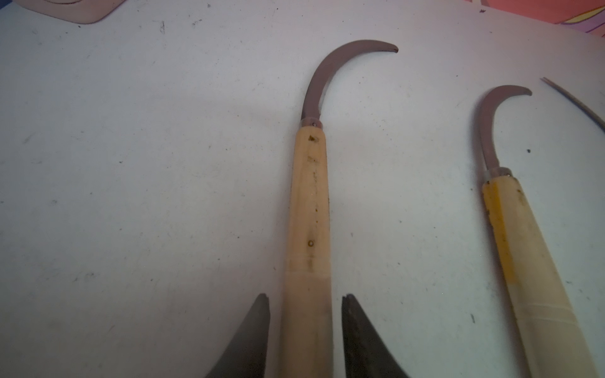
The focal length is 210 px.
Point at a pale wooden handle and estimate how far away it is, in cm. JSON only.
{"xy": [309, 202], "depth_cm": 11.1}
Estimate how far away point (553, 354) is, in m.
0.103
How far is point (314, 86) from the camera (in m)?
0.172
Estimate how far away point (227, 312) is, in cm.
10.3
